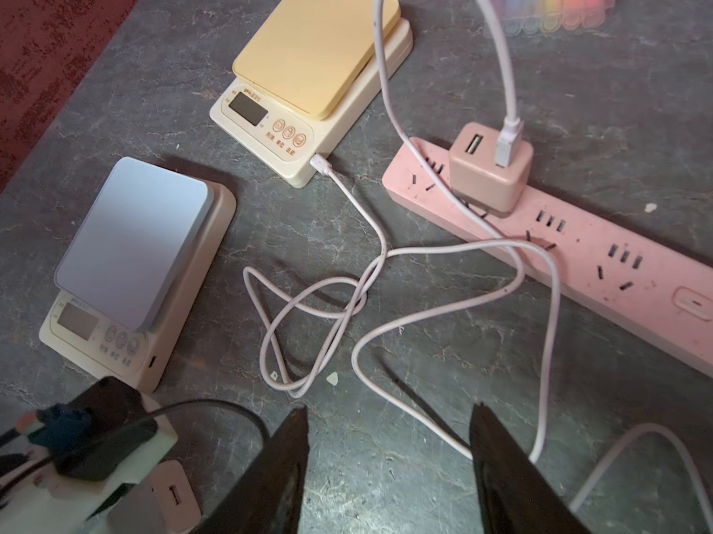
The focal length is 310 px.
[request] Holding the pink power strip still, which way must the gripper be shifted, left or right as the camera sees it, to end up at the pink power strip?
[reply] Right.
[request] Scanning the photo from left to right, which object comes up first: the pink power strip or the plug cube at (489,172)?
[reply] The plug cube.
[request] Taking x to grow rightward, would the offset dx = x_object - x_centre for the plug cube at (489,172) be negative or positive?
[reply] Positive.
